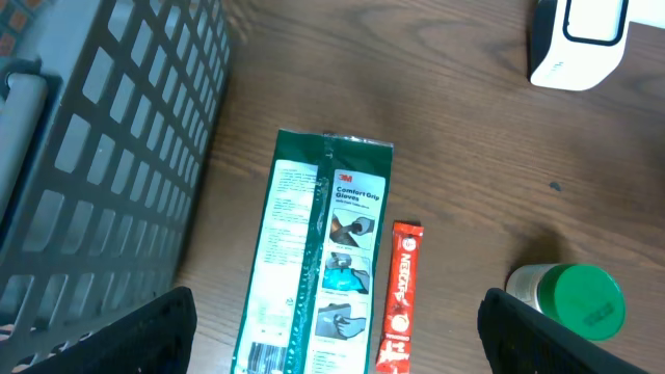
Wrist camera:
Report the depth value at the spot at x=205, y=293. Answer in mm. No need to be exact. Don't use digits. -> Three hundred fifty-seven millimetres.
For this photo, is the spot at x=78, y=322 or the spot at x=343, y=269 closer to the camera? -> The spot at x=78, y=322.
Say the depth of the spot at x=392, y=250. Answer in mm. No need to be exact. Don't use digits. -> Three hundred seventy-six millimetres.
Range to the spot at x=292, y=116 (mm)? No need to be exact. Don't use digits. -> Four hundred fourteen millimetres.
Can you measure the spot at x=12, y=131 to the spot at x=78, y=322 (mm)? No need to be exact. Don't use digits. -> One hundred fourteen millimetres.
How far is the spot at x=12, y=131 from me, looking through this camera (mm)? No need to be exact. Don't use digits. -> One hundred twenty-three millimetres.
